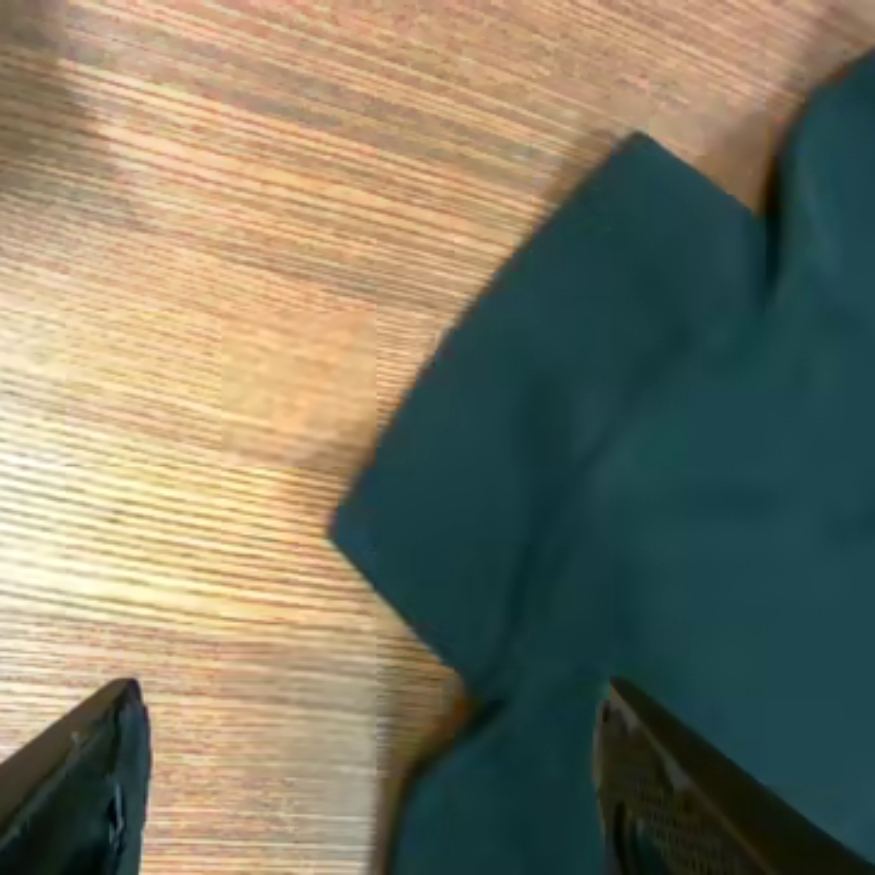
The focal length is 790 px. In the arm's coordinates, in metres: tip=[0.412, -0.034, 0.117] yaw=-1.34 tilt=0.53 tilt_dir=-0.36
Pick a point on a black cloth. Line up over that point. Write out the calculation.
Black cloth: pixel (757, 482)
Spot straight below the gripper: (228, 550)
Error right in the picture ~ 0.179 m
Error up in the picture ~ 0.015 m
Picture right, in the arm's axes = (cos(yaw), sin(yaw)) = (cos(-1.34), sin(-1.34)) = (0.229, -0.973)
Picture up, in the arm's axes = (-sin(yaw), cos(yaw)) = (0.973, 0.229)
Move = error right * picture right + error up * picture up = 0.179 * (0.229, -0.973) + 0.015 * (0.973, 0.229) = (0.056, -0.171) m
New position = tip + move = (0.412, -0.034) + (0.056, -0.171) = (0.468, -0.205) m
Distance to move = sqrt(0.056**2 + (-0.171)**2) = 0.180 m
Lined up to begin with (within 0.02 m)? 0.180 >= 0.02, so no
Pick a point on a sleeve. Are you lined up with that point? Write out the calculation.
Sleeve: pixel (633, 278)
Spot straight below the gripper: (228, 550)
Error right in the picture ~ 0.129 m
Error up in the picture ~ 0.083 m
Picture right, in the arm's axes = (cos(yaw), sin(yaw)) = (cos(-1.34), sin(-1.34)) = (0.229, -0.973)
Picture up, in the arm's axes = (-sin(yaw), cos(yaw)) = (0.973, 0.229)
Move = error right * picture right + error up * picture up = 0.129 * (0.229, -0.973) + 0.083 * (0.973, 0.229) = (0.110, -0.107) m
New position = tip + move = (0.412, -0.034) + (0.110, -0.107) = (0.522, -0.141) m
Distance to move = sqrt(0.110**2 + (-0.107)**2) = 0.153 m
Lined up (within 0.02 m)? 0.153 >= 0.02, so no
